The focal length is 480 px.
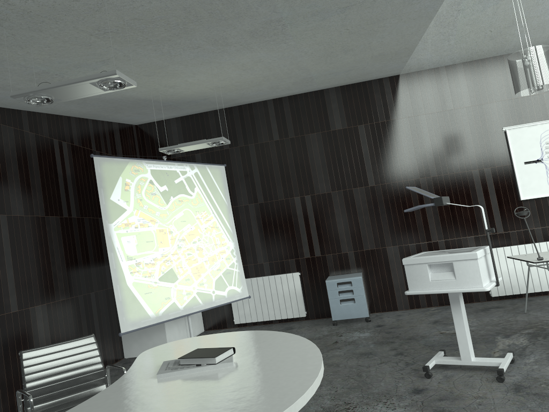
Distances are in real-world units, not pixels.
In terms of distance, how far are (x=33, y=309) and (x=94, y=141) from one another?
7.91ft

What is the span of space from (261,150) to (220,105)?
34.5 inches

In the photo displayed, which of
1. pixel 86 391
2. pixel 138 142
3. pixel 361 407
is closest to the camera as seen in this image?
pixel 86 391

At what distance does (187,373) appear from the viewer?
187 centimetres

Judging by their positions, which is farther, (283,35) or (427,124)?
(427,124)

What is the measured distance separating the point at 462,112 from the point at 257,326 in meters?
4.14

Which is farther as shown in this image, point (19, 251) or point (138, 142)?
point (138, 142)

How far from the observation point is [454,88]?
6.56 m

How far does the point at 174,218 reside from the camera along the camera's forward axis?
18.0 ft

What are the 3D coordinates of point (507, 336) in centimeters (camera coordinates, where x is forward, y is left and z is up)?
(451, -222, -124)

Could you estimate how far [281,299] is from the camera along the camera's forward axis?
6.77 m

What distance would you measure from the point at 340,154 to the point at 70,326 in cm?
409

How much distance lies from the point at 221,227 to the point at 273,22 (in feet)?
10.6

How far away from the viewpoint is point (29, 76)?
3677 millimetres

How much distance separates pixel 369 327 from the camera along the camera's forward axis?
5.76 meters

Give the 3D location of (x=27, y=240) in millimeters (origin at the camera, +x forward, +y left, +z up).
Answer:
(4577, 2377, -328)

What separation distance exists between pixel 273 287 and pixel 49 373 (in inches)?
161

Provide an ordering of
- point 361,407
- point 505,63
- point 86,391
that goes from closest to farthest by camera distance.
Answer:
point 86,391 → point 361,407 → point 505,63

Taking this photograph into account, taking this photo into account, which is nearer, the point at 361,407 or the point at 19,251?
the point at 361,407

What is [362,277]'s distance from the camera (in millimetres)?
6486

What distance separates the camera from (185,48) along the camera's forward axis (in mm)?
3604

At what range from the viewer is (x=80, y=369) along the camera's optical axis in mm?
3062

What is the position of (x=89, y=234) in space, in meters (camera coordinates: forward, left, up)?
(5.62, 2.18, -0.33)
